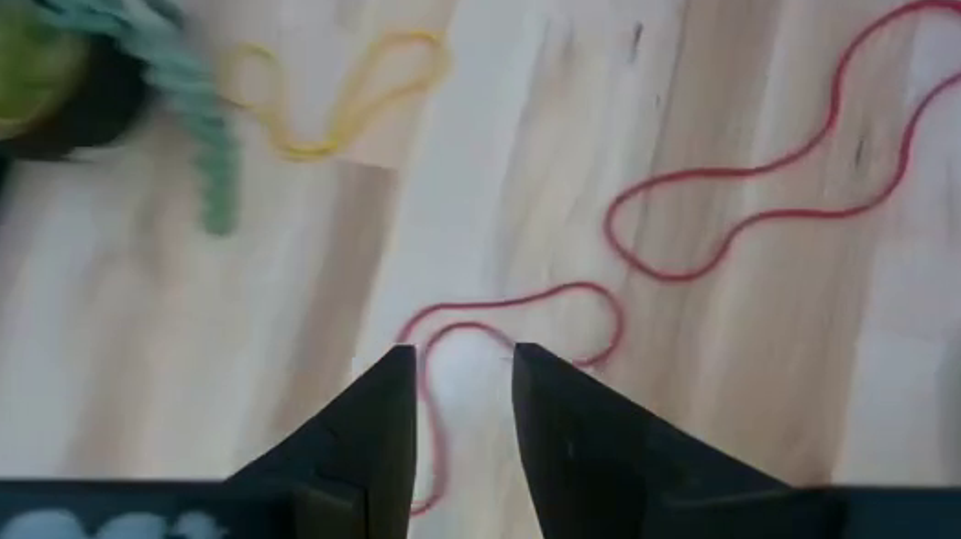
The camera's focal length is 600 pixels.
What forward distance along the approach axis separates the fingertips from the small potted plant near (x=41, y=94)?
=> Approx. 6.2 inches
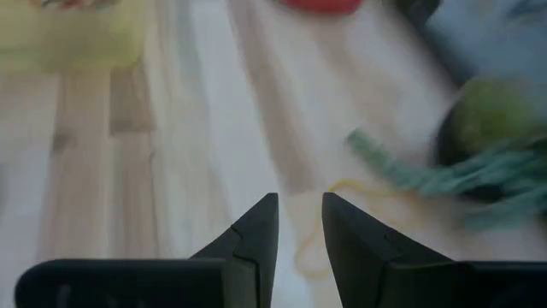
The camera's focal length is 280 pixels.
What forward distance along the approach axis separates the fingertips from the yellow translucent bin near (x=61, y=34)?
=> Approx. 6.4 inches
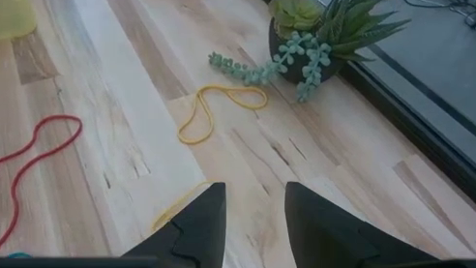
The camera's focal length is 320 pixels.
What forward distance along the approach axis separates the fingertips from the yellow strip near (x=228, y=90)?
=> Approx. 10.6 inches
